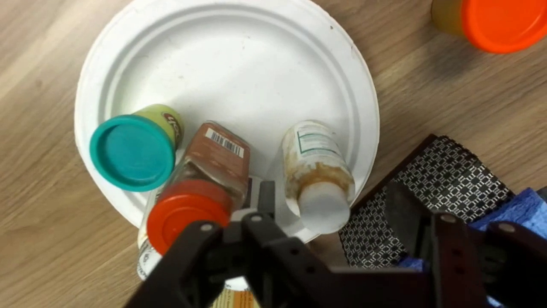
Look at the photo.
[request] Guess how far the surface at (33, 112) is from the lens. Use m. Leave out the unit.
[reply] 0.239
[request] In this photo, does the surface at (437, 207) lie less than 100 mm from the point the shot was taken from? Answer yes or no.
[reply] no
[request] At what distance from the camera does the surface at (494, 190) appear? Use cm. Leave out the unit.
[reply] 20.3
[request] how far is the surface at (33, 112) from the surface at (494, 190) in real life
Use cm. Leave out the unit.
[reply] 33.3
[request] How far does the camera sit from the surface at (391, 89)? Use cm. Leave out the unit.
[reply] 23.6
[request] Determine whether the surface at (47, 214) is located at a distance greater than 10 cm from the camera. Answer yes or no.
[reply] yes
